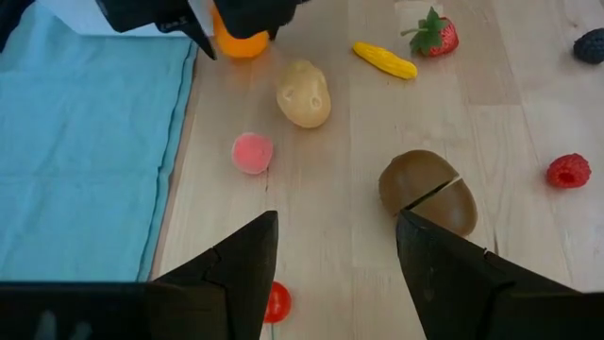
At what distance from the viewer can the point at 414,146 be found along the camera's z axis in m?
0.241

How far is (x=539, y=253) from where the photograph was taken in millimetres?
201

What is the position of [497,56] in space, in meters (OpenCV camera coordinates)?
(0.172, -0.104, 0.270)

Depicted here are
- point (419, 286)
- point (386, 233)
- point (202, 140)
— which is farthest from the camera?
point (202, 140)

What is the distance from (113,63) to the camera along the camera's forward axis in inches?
11.98

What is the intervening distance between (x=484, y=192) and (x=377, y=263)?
0.095m

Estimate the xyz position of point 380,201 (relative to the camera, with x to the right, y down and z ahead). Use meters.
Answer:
(0.056, 0.021, 0.226)

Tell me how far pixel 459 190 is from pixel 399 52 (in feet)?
0.521

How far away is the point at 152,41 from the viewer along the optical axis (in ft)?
1.023

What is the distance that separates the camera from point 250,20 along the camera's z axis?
0.564ft

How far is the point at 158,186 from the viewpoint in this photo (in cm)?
24.4

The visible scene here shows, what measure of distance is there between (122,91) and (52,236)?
140 mm

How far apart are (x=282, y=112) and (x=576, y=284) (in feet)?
0.784

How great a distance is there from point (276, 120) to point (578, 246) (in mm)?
234

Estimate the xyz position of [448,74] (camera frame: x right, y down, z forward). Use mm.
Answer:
(126, -87, 266)

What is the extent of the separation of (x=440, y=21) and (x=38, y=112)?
1.227ft

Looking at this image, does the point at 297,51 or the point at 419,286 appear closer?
the point at 419,286

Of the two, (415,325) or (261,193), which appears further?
(261,193)

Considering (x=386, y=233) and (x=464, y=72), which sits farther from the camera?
(x=464, y=72)

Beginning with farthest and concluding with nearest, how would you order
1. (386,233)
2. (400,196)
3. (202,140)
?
(202,140) > (386,233) > (400,196)

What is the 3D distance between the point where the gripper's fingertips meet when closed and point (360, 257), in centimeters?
11.2

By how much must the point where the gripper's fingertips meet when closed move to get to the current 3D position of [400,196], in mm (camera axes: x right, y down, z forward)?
(50, -4, 81)

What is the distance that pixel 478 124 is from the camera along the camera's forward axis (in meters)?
0.244

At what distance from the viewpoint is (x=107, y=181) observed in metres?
0.250

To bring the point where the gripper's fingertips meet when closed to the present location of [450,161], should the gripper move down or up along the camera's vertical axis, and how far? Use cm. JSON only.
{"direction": "up", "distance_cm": 2.8}

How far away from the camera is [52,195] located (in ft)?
0.816

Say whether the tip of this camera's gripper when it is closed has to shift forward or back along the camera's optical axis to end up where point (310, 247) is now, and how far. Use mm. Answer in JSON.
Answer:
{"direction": "forward", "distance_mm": 107}
